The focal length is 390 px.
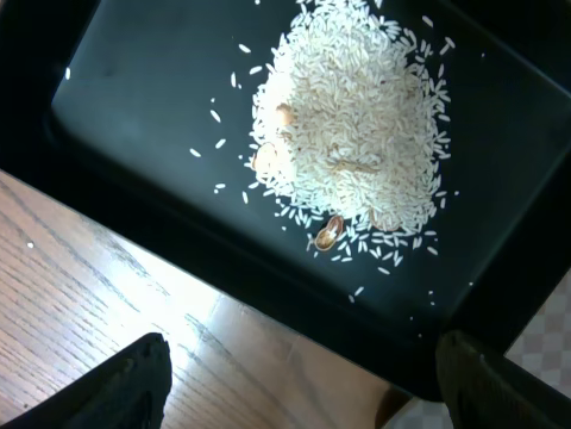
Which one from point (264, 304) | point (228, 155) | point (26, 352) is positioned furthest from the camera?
point (26, 352)

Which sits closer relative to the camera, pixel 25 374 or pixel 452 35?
pixel 452 35

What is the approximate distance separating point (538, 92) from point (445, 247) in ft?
0.316

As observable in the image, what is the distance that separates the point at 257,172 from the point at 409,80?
0.301 ft

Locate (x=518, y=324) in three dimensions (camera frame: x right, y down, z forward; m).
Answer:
(0.115, 0.055, 0.185)

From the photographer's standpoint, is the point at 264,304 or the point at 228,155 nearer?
the point at 264,304

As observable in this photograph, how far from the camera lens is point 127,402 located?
0.065m

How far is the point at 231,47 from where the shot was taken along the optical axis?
0.194 m

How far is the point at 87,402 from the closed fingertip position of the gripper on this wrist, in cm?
4.9

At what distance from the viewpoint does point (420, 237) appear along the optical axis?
8.43 inches

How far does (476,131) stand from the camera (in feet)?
0.666

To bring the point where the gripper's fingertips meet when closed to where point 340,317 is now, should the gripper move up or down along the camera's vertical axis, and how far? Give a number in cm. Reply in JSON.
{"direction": "down", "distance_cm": 2.5}

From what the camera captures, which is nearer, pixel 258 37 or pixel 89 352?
pixel 258 37

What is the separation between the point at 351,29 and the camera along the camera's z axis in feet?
0.628

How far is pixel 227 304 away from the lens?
0.224 metres

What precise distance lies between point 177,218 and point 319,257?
0.080 m

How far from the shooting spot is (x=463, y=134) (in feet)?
0.667

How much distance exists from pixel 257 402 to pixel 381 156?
0.540 feet

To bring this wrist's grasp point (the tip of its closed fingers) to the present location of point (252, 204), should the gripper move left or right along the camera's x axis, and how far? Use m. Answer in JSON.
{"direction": "left", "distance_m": 0.021}

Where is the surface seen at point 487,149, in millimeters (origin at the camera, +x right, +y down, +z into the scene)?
(110, -35, 205)

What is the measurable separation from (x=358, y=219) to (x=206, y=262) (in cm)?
8.4

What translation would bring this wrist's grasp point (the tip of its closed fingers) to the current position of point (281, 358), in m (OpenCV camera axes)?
(-0.005, 0.052, 0.137)

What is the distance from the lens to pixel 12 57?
169 millimetres

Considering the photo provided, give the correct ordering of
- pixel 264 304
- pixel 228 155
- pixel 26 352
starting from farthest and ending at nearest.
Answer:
pixel 26 352, pixel 228 155, pixel 264 304

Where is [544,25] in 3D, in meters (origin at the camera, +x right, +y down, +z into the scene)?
(0.119, -0.087, 0.171)

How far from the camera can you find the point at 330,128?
7.76 inches

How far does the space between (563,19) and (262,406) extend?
25.7 centimetres
